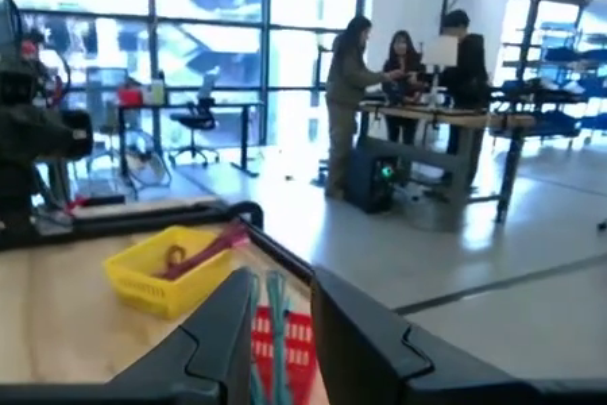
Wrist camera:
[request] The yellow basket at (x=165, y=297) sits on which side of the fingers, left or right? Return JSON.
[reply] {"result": "left"}
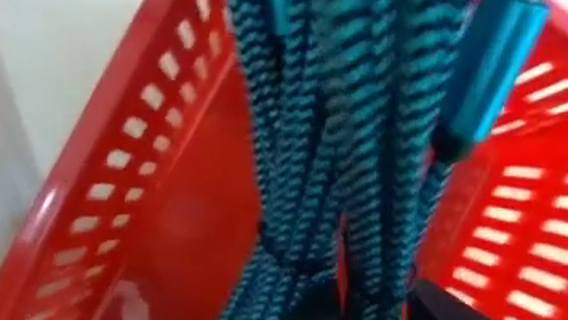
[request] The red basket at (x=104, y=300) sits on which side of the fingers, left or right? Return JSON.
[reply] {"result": "left"}
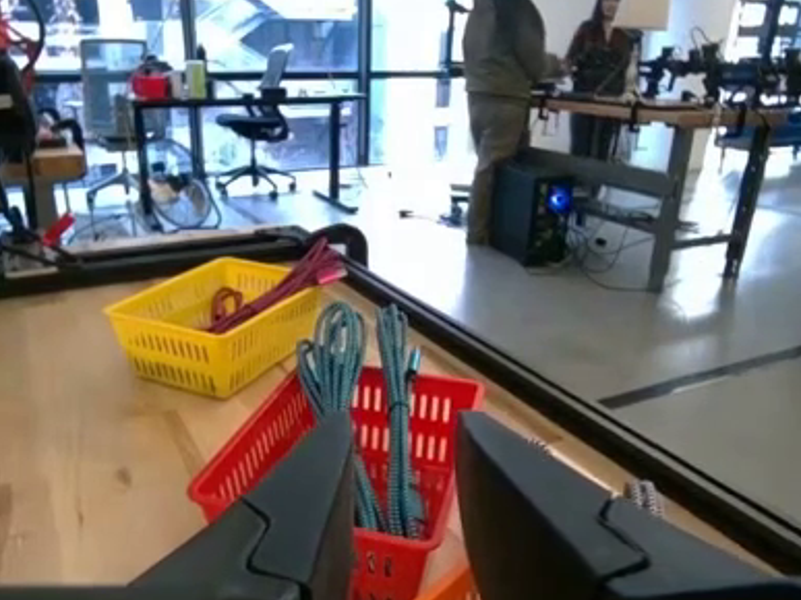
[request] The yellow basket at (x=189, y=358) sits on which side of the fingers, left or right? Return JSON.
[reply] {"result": "left"}
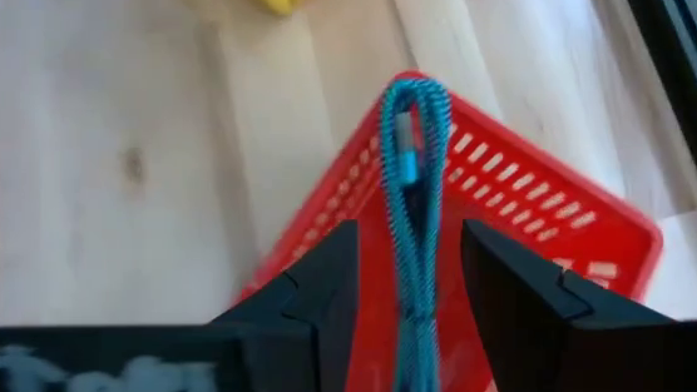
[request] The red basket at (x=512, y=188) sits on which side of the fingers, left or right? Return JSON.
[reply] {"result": "right"}
